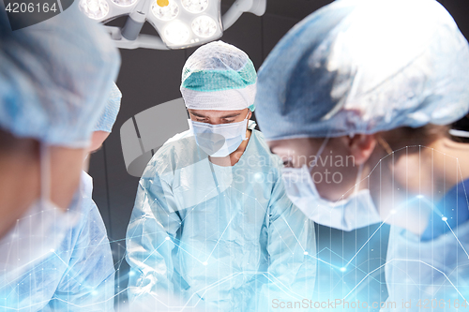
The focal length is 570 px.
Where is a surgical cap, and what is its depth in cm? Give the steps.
Position in the image: (219, 79)
Edges: (182, 76), (255, 81)
Apparent size = √((255 - 182)² + (81 - 76)²) = 73 px
Real size ≈ 19.3 cm
Distance = focal length · real size / apparent size = 570 · 19.3 / 73 = 150.7 cm
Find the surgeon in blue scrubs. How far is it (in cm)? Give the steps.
Position in the image: (219, 202)
Edges: (209, 43), (224, 309)
Apparent size = √((224 - 209)² + (309 - 43)²) = 266 px
Real size ≈ 72.9 cm
Distance = focal length · real size / apparent size = 570 · 72.9 / 266 = 156.2 cm
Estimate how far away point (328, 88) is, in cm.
131.6
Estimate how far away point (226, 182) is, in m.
1.566
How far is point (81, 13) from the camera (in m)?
1.387
